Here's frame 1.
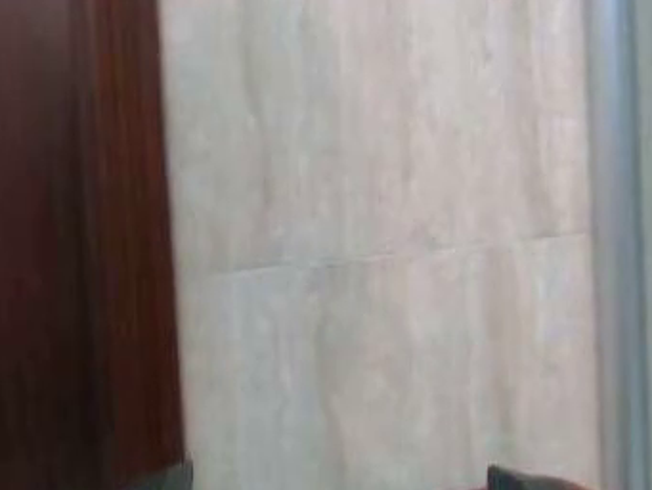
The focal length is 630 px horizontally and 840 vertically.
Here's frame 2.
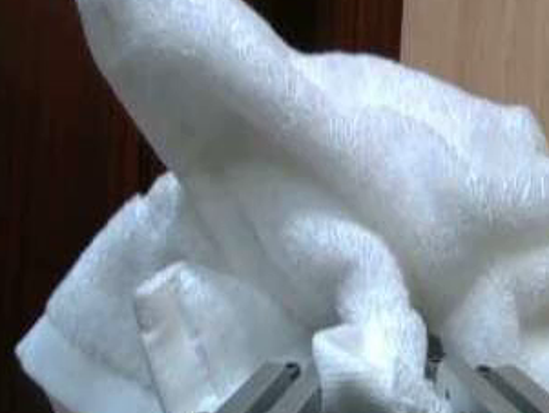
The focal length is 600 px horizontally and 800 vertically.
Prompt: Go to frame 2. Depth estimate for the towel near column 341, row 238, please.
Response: Roughly 208 mm.

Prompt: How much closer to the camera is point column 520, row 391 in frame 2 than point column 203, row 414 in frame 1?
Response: 413 mm.

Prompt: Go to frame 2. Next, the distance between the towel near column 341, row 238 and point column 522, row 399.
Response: Roughly 73 mm.

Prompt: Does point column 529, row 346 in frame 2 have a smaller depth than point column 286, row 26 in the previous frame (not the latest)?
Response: Yes.

